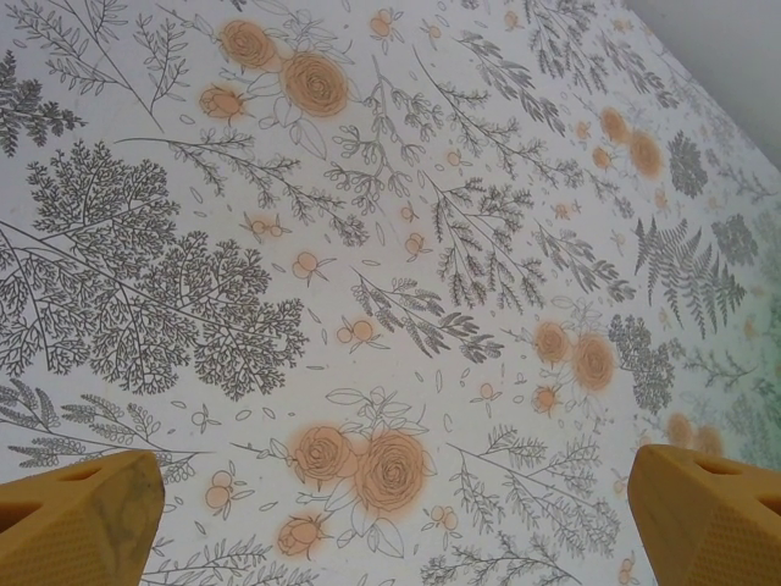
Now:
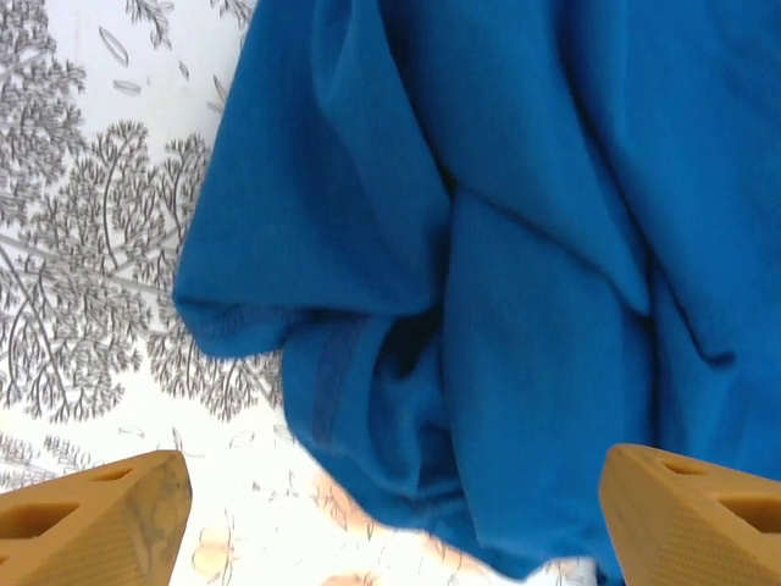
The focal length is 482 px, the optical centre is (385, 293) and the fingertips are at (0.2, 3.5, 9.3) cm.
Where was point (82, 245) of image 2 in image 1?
[166, 293]
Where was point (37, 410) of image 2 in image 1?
[126, 386]
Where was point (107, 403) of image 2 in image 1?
[167, 385]
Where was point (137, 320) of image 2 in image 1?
[190, 336]
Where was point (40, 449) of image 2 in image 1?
[124, 412]
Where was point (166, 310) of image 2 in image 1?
[207, 332]
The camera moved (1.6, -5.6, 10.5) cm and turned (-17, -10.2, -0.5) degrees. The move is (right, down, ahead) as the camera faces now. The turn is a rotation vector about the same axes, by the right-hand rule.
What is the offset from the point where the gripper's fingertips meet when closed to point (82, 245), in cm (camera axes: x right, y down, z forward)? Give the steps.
Same point in image 1: (166, 293)
Lens distortion: small
Without the rotation = (166, 293) rotated by (17, 10.2, 0.5) degrees = (257, 148)
Shift in x = 257 - 82 = 175 px
Pixels from centre = 257 - 385 = -128 px
Depth = (focal length * move right - pixels from centre * move ahead) / shift = (482 * 1.6 - (-128) * 10.5) / 175 = (771.2 - (-1344)) / 175 = 2115.2 / 175 = 12.1 cm
Right of the camera = (x - centre x) * depth / focal length = (82 - 385) * 12.1 / 482 = -7.6 cm
Down from the camera = (y - centre y) * depth / focal length = (245 - 293) * 12.1 / 482 = -1.2 cm
From the fingertips = (right, down, depth) - fingertips = (-7.6, -1.2, 12.1) - (0.2, 3.5, 9.3) = (-7.8, -4.7, 2.8) cm
Would closing now pinch that exact spot? no
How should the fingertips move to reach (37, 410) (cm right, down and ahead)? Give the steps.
Same point in image 1: (126, 386)
Lens distortion: small
Without the rotation = (126, 386) rotated by (17, 10.2, 0.5) degrees = (230, 238)
Shift in x = 230 - 37 = 193 px
Pixels from centre = 230 - 385 = -155 px
Depth = (focal length * move right - pixels from centre * move ahead) / shift = (482 * 1.6 - (-155) * 10.5) / 193 = (771.2 - (-1627.5)) / 193 = 2398.7 / 193 = 12.4 cm
Right of the camera ≈ -9.1 cm
Down from the camera ≈ 3.1 cm
From the fingertips = (right, down, depth) - fingertips = (-9.1, 3.1, 12.4) - (0.2, 3.5, 9.3) = (-9.3, -0.4, 3.1) cm
Would closing now pinch that exact spot? no
